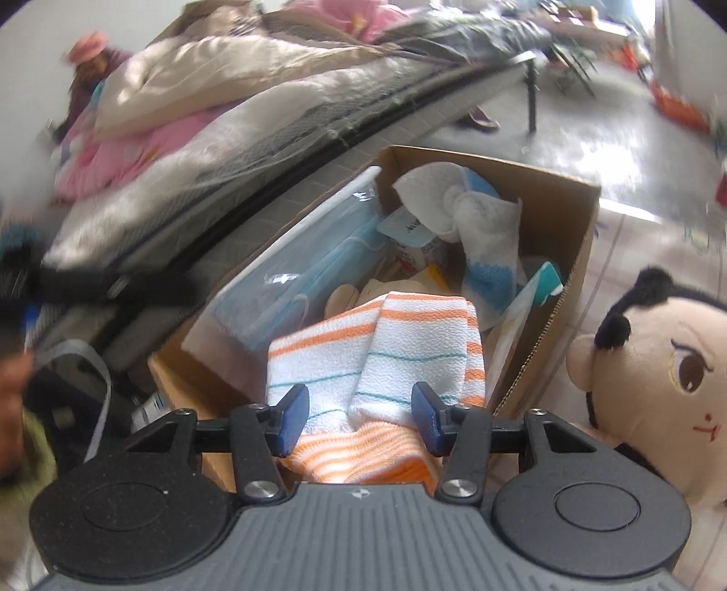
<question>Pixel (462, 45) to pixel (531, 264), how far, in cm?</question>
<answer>76cm.</answer>
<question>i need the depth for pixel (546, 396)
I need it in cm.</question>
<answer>23cm.</answer>
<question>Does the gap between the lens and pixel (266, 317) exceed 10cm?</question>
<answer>Yes.</answer>
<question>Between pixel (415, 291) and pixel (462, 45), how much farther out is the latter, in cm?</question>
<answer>37cm.</answer>
